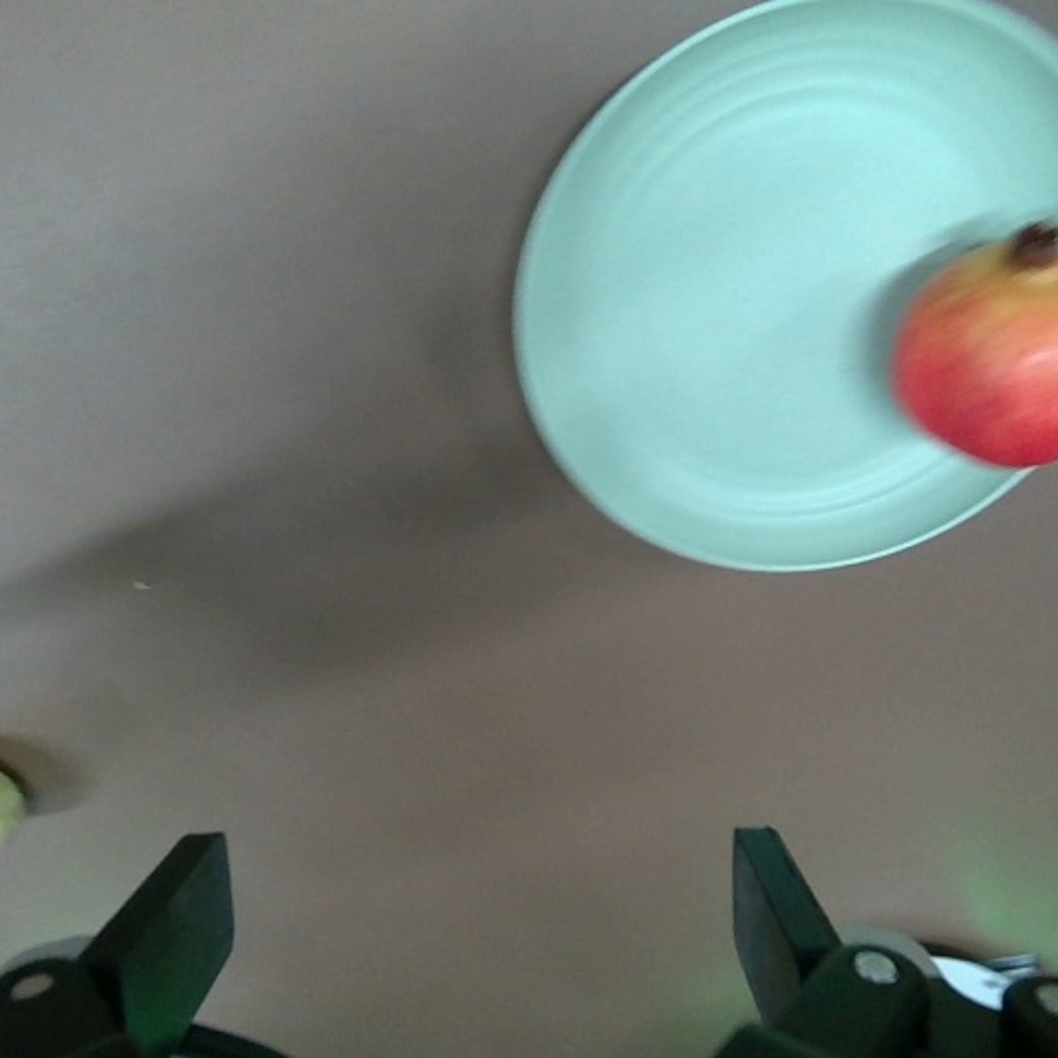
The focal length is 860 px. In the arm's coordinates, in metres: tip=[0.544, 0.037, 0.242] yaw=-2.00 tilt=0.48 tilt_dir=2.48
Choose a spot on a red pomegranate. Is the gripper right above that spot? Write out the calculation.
Red pomegranate: at (1017, 353)
Spot straight below the gripper: (569, 376)
Offset right in the picture ≈ 0.149 m
Offset up in the picture ≈ 0.036 m
Picture right, in the arm's axes = (cos(yaw), sin(yaw)) = (cos(-2.00), sin(-2.00)) = (-0.416, -0.909)
Picture up, in the arm's axes = (-sin(yaw), cos(yaw)) = (0.909, -0.416)
Move = offset right × picture right + offset up × picture up = 0.149 × (-0.416, -0.909) + 0.036 × (0.909, -0.416) = (-0.029, -0.150) m
Goal = tip + move = (0.544, 0.037) + (-0.029, -0.150) = (0.515, -0.113) m
Distance to move = √((-0.029)² + (-0.150)²) = 0.153 m
Lined up (within 0.02 m)? 0.153 ≥ 0.02, so no
